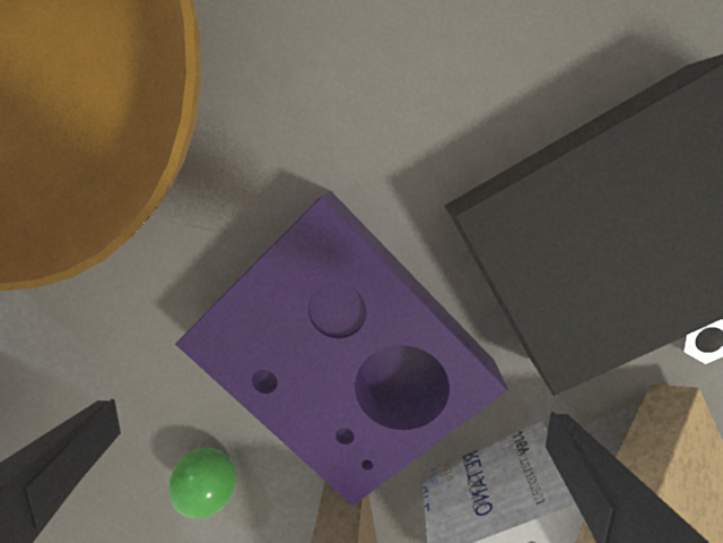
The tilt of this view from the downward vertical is 16°.
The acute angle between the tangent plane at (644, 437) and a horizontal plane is 90°.
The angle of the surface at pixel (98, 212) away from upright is 43°.
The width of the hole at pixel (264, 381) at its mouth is 1.2 cm.
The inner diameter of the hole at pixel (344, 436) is 0.9 cm.
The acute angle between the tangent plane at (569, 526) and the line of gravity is 90°.
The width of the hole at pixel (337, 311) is 2.5 cm.
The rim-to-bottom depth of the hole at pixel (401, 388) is 2.5 cm.
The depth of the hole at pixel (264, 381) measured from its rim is 0.7 cm.
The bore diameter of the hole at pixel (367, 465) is 0.5 cm.
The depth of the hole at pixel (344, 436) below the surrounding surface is 0.5 cm.
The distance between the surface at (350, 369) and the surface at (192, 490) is 10.0 cm.
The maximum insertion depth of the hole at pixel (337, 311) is 0.3 cm.
